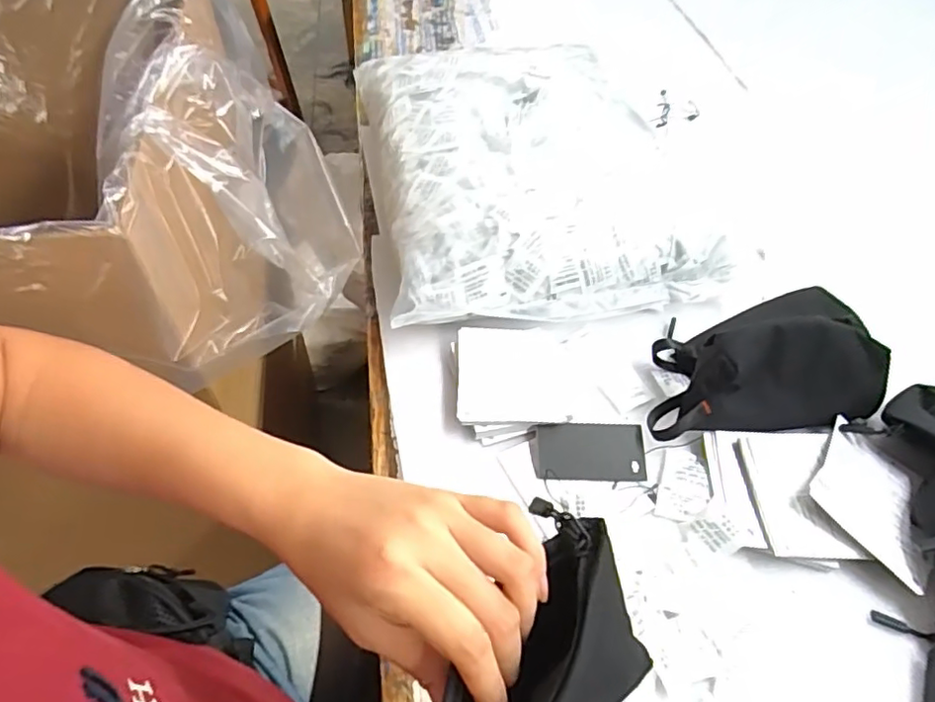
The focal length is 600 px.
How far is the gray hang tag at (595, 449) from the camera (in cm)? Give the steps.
Endpoints: (530, 451), (645, 454)
True span ≈ 9.8 cm
Span in pixels = √((645 − 530)² + (454 − 451)²) = 115 px
Depth = focal length × true span / span in pixels = 600 × 9.8 / 115 = 51.1 cm
